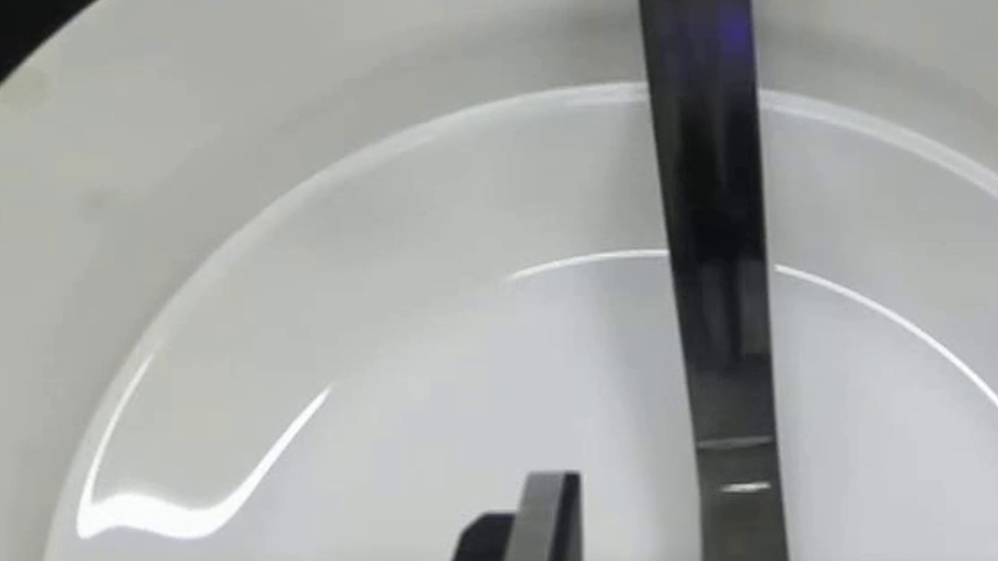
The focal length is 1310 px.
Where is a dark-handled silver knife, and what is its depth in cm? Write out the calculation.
Location: (715, 169)
Edges: (671, 254), (766, 246)
Size in the image = √((766 − 671)² + (254 − 246)²) = 95 px
Physical size ≈ 1.4 cm
Distance = focal length × physical size ÷ size in the image = 1310 × 1.4 ÷ 95 = 19.3 cm
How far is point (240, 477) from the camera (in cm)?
21.3
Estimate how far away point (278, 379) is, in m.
0.209
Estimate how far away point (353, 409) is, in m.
0.212
